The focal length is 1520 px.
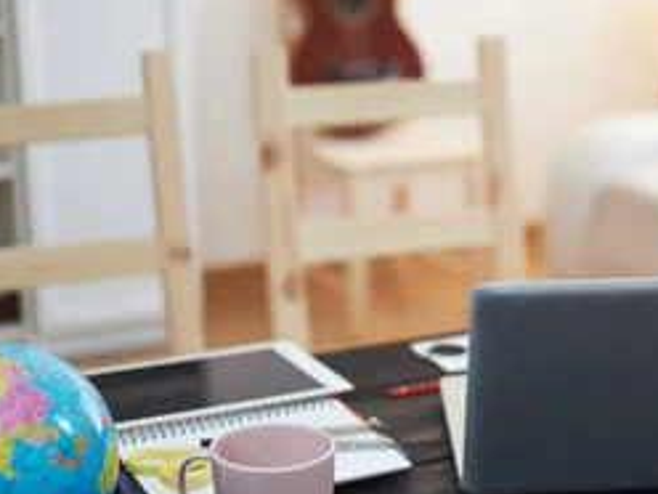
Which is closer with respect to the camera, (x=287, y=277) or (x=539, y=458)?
(x=539, y=458)

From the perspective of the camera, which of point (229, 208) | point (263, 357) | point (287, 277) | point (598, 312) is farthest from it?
point (229, 208)

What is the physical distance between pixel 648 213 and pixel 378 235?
1.31 meters

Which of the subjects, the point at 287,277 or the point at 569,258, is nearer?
the point at 287,277

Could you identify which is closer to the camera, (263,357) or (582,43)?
(263,357)

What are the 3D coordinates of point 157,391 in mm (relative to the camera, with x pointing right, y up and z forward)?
(-158, -135, 1439)

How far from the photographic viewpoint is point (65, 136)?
1792mm

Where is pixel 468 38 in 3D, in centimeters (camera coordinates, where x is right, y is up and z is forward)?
(38, 57, 412)

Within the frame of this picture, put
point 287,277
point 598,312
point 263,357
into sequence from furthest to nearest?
point 287,277, point 263,357, point 598,312

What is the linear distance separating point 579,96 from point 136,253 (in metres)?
2.73

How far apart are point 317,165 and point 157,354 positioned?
1.86 ft

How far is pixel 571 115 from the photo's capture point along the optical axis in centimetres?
431

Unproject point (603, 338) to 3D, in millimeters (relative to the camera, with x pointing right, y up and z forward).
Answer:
(203, -68, 1111)

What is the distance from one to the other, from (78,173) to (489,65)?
1.68 metres

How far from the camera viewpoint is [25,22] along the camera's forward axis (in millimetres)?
3252

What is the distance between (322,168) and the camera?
3.56 meters

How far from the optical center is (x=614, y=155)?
3245 millimetres

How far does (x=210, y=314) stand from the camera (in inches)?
144

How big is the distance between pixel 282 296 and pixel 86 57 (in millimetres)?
1633

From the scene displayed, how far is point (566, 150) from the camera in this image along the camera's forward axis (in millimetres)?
3347

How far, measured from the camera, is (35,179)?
131 inches

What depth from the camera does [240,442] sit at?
3.69 feet

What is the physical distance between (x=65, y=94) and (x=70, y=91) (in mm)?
15
